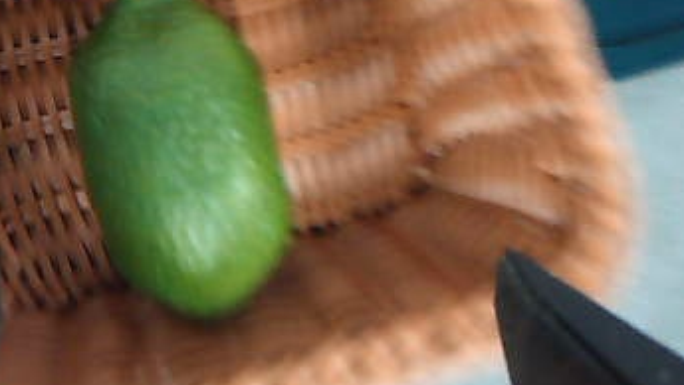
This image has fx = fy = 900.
The lateral correction needed for the avocado near column 177, row 145 is to the left.
With respect to the gripper tips, the lateral displacement of the wicker basket near column 476, row 66 is 61 millimetres right.
The gripper's remaining advance to be level with the wicker basket near column 476, row 66 is 126 millimetres.
The avocado near column 177, row 145 has a depth from the camera of 211 millimetres.
